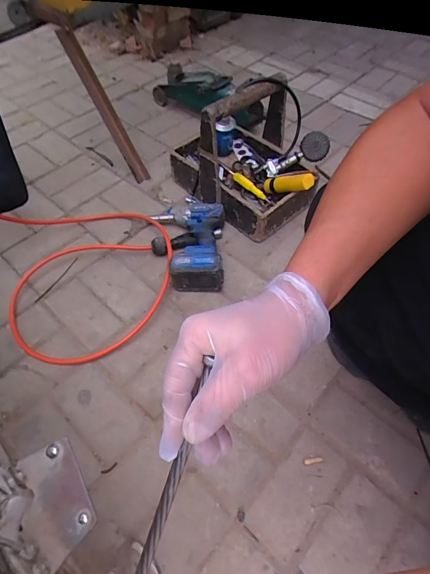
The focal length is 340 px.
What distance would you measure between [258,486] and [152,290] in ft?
1.445

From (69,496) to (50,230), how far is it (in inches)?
26.98

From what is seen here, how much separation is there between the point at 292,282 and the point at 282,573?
0.495 metres

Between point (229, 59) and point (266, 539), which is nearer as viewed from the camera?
point (266, 539)

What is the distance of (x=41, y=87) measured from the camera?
1.262m

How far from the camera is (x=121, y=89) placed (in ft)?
3.913

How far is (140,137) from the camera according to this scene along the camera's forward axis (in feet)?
3.505

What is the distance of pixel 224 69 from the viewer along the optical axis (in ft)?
3.951

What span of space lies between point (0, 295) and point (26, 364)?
19.8 centimetres

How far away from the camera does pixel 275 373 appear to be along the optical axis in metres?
0.211

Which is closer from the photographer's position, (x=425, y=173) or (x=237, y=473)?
(x=425, y=173)

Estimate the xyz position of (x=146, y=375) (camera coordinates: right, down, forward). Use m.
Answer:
(-0.134, 0.174, 0.660)

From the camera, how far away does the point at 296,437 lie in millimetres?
597

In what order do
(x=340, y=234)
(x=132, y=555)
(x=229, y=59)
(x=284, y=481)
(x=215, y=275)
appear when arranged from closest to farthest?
(x=340, y=234) → (x=132, y=555) → (x=284, y=481) → (x=215, y=275) → (x=229, y=59)

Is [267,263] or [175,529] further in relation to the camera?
[267,263]

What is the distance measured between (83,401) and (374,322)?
0.522 metres

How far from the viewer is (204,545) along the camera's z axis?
510 mm

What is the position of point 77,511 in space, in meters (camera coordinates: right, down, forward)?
(-0.133, 0.217, 0.326)

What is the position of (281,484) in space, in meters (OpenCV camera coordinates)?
(0.111, 0.327, 0.557)

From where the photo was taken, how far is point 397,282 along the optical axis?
36.9 centimetres

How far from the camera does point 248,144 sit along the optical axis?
0.904 metres

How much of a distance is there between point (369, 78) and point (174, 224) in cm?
94.8

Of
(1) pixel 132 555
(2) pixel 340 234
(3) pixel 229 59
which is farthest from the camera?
(3) pixel 229 59
